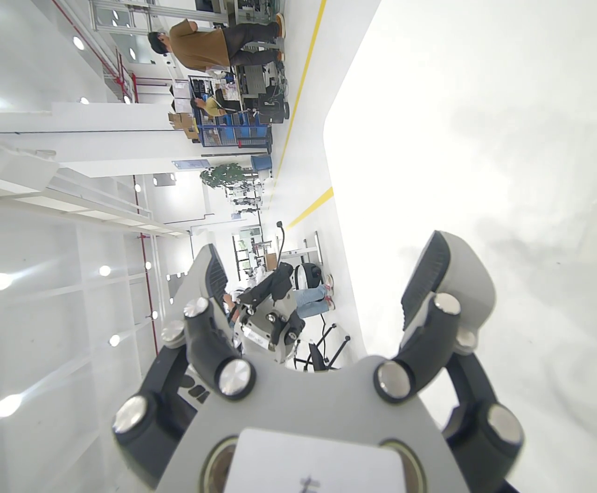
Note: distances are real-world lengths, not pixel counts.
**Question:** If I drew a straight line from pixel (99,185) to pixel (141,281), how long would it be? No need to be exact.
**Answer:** 2.4 m.

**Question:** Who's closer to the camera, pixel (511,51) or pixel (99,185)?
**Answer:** Pixel (511,51).

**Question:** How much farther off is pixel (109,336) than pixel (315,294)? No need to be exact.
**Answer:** 1.5 m.

